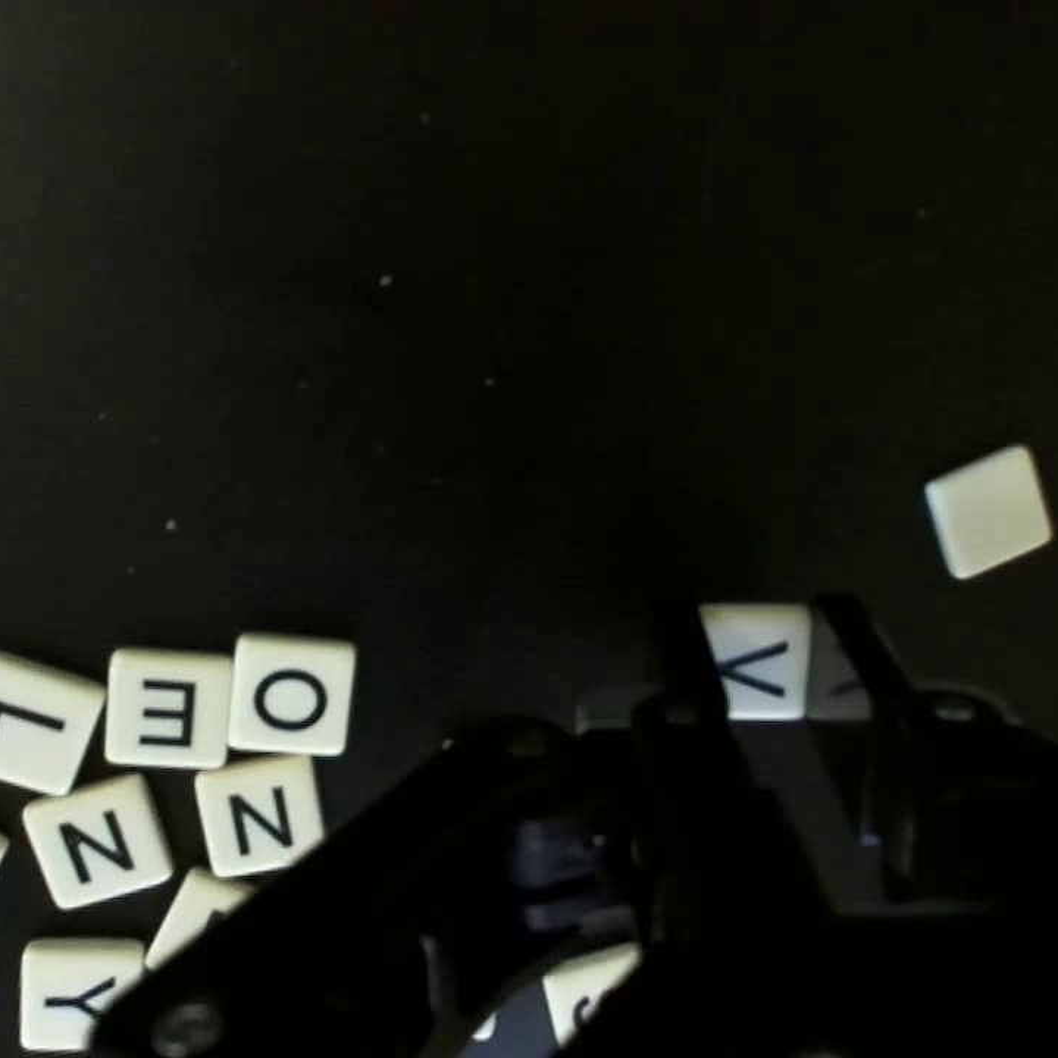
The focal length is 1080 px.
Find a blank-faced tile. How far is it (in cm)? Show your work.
Position in the image: (991, 513)
Edge pixels: (936, 534), (1044, 489)
Size in pixels = √((1044 - 936)² + (534 - 489)²) = 117 px
Physical size ≈ 2.2 cm
Distance from the camera = focal length × physical size / size in pixels = 1080 × 2.2 / 117 = 20.3 cm
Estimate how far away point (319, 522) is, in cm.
17.4
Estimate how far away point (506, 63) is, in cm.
16.3
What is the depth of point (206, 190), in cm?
16.0
